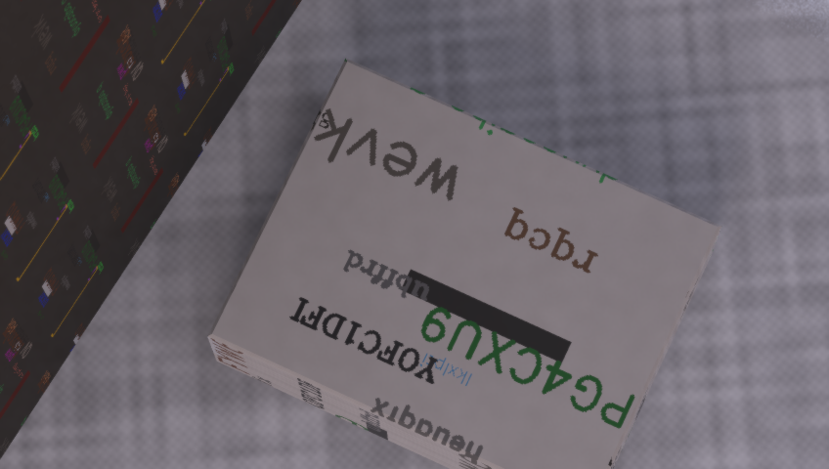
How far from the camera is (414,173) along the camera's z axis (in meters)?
0.66

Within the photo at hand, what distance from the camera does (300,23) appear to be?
0.70 metres

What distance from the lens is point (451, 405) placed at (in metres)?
0.65

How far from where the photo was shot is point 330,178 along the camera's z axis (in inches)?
26.12

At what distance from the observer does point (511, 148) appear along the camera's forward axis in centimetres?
66.5

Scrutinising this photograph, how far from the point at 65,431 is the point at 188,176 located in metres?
0.07

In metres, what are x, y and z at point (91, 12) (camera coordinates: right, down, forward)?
(-0.060, -0.041, 0.550)

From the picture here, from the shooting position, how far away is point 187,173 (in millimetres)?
692

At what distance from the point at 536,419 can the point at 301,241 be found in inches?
2.57

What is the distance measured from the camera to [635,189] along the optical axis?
66.3 centimetres

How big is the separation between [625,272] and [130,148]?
0.11 metres

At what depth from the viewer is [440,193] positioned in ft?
2.17

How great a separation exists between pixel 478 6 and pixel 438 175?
5.7 cm

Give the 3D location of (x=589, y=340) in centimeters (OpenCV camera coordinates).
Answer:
(3.8, 2.3, 65.4)

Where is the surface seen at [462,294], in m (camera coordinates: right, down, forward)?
(0.011, 0.013, 0.657)

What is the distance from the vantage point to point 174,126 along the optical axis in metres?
0.66

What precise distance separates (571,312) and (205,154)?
0.323ft

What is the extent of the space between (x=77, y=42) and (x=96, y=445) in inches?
5.94
